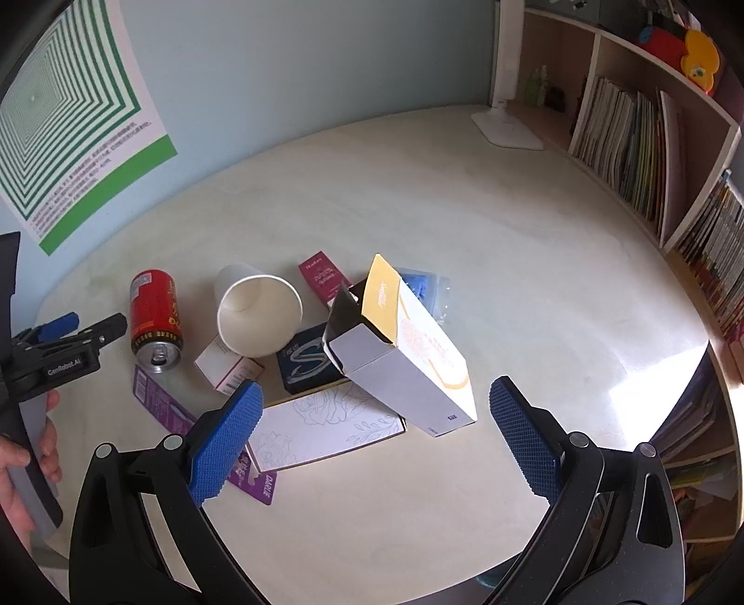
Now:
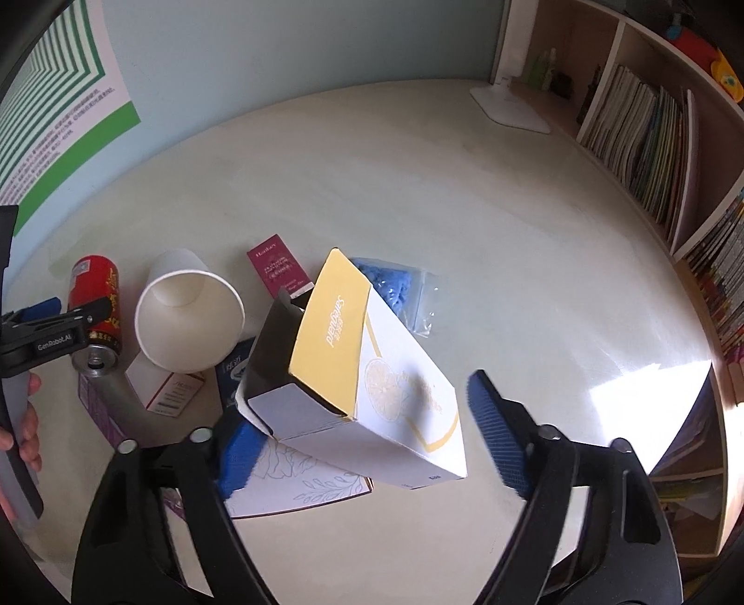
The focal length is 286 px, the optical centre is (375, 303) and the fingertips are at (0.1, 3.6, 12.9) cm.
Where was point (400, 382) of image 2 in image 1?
[423, 338]
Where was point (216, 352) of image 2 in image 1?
[279, 340]
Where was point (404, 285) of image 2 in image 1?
[423, 285]
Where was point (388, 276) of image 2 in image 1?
[410, 279]
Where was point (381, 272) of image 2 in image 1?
[405, 276]
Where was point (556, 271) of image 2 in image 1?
[550, 271]
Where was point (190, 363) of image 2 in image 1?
[258, 349]
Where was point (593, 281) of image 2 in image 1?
[584, 278]
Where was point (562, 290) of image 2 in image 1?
[555, 286]
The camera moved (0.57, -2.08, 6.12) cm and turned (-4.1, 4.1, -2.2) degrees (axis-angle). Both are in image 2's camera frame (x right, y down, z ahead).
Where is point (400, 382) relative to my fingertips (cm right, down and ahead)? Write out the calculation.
In image 1: (423, 338)
Lens distortion: small
Without the rotation = (423, 338) rotated by (4.1, -4.1, 2.2) degrees = (401, 319)
Disparity in y = 319 - 382 = -63 px
Pixels from centre = 319 - 303 = 16 px
Depth = (focal length × move down - pixels from centre × move ahead) / disparity = (286 × (-2.08) - 16 × 6.12) / (-63) = (-594.88 - 97.92) / (-63) = -692.8 / (-63) = 11.0 cm
Right of the camera ≈ 1.0 cm
Down from the camera ≈ 3.2 cm
Offset = (right, down, depth) - fingertips = (1.0, 3.2, 11.0) - (0.1, 3.6, 12.9) = (0.9, -0.4, -1.9) cm
If I closed now, would that point be between the fingertips? yes
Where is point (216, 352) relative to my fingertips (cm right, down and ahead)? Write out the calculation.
In image 1: (279, 340)
Lens distortion: too large to triangulate
Estimated depth ≈ 16.7 cm
Right of the camera ≈ -10.6 cm
Down from the camera ≈ 3.3 cm
Offset = (right, down, depth) - fingertips = (-10.6, 3.3, 16.7) - (0.1, 3.6, 12.9) = (-10.7, -0.3, 3.8) cm
If I closed now, would that point be between the fingertips? no
